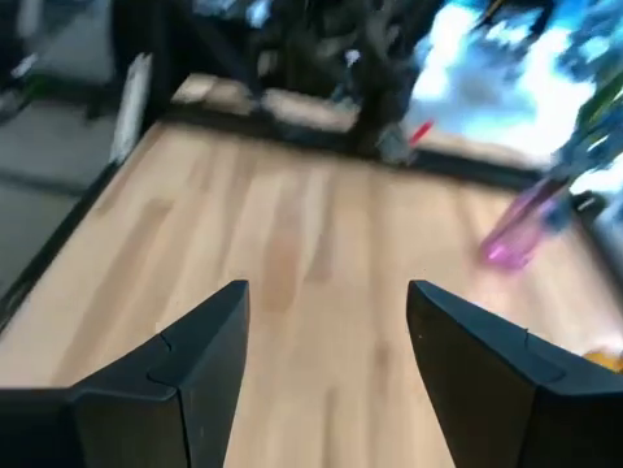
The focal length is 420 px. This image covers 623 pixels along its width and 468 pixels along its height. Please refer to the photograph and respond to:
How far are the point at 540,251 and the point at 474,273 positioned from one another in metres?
0.139

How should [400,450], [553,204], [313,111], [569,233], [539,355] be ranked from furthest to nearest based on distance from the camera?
[313,111]
[569,233]
[553,204]
[400,450]
[539,355]

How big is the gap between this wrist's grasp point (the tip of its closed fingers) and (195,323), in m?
0.043

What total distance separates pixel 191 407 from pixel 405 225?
58.6 centimetres

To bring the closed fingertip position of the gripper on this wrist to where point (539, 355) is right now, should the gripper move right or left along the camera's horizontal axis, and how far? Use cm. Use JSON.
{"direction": "right", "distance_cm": 3.0}

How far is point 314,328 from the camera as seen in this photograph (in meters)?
0.467

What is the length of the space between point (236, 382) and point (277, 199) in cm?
53.3

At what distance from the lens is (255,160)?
2.214ft

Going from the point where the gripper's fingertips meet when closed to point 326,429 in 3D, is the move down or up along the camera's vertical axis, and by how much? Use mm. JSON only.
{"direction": "down", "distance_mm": 162}

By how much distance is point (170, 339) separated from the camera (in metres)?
0.071

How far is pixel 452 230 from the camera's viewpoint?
0.637m

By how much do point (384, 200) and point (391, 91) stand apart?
0.163m

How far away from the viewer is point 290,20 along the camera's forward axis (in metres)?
0.484

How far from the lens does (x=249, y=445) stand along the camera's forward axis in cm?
36.7

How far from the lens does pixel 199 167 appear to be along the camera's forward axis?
0.637 m

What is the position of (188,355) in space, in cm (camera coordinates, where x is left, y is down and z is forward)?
(1.9, 1.9, 6.6)

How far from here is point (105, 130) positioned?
2.165ft

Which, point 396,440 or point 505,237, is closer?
point 396,440

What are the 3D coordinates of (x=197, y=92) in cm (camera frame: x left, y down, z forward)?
(21.7, -26.9, 79.2)

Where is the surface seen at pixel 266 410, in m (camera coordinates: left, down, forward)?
(0.042, 0.163, 0.392)

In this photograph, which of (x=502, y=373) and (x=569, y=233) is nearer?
(x=502, y=373)

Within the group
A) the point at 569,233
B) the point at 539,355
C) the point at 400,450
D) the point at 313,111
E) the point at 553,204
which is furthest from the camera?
the point at 313,111

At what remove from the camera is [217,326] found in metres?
0.077

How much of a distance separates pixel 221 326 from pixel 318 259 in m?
0.469

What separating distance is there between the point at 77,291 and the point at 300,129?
44.7 centimetres

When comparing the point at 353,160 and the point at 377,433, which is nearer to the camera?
the point at 377,433

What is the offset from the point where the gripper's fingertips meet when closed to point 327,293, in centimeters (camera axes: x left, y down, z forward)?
(-1.2, 5.3, 39.6)
